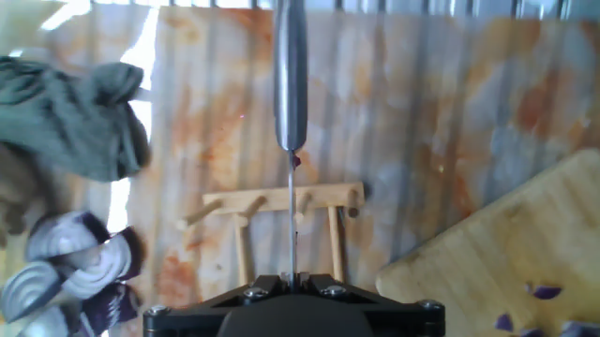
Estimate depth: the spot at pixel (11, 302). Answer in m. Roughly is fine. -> 0.43
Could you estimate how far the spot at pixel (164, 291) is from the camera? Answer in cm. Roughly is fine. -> 44
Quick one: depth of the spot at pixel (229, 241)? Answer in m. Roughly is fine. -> 0.43
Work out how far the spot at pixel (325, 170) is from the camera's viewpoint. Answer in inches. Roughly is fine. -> 16
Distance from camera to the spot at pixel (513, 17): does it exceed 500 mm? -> no
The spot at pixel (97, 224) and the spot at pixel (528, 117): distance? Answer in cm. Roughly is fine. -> 43
